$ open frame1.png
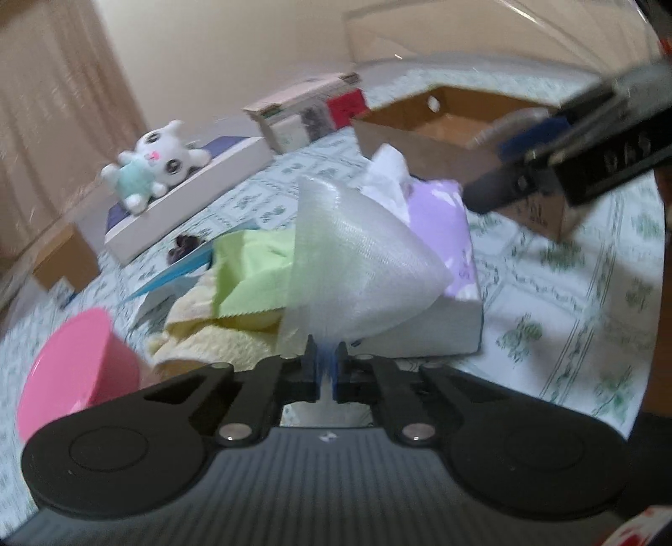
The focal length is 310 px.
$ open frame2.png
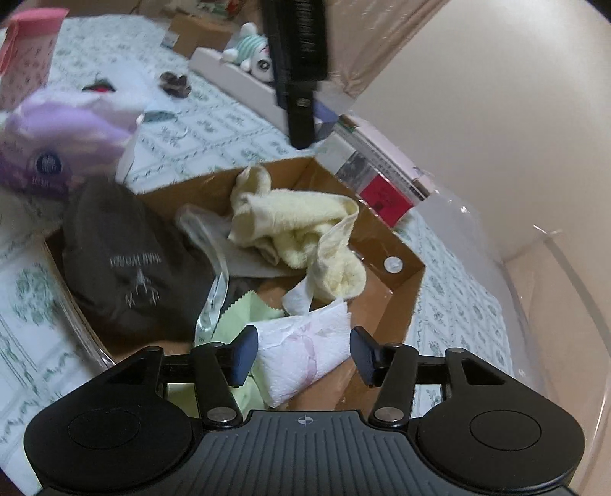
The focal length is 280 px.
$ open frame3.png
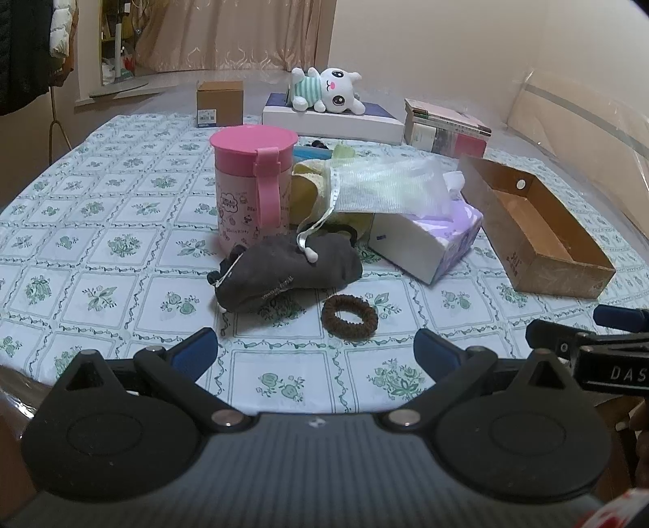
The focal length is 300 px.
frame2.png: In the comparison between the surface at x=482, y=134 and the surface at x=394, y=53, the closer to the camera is the surface at x=482, y=134.
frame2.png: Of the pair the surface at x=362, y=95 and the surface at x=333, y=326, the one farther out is the surface at x=362, y=95.
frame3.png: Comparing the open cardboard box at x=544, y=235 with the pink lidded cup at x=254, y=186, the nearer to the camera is the pink lidded cup.
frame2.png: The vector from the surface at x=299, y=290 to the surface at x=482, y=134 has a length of 1.394m.
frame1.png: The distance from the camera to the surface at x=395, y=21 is 1.230m.
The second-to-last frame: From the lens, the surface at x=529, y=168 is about 1.077m away.
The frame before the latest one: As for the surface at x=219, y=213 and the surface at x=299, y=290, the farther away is the surface at x=219, y=213.
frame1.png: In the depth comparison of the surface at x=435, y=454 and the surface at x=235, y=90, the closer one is the surface at x=435, y=454.
